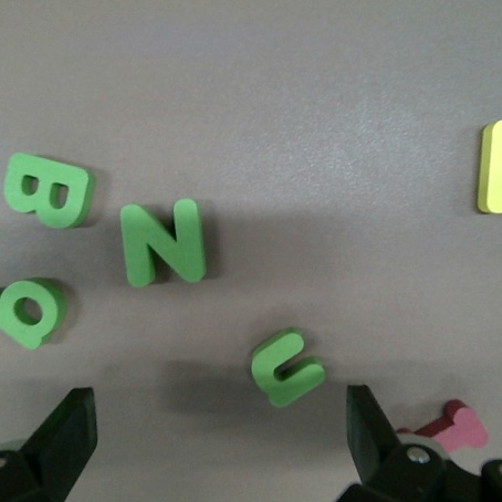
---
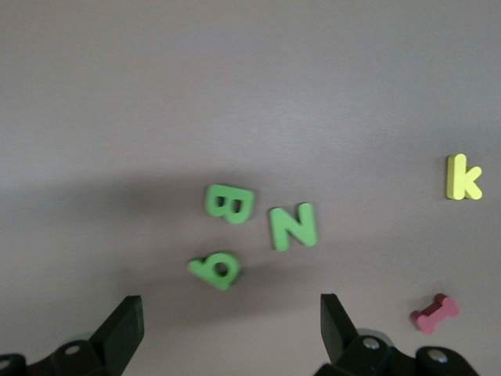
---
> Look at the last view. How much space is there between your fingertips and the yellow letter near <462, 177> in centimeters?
18.6 centimetres
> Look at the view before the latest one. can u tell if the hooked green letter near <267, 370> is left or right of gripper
right
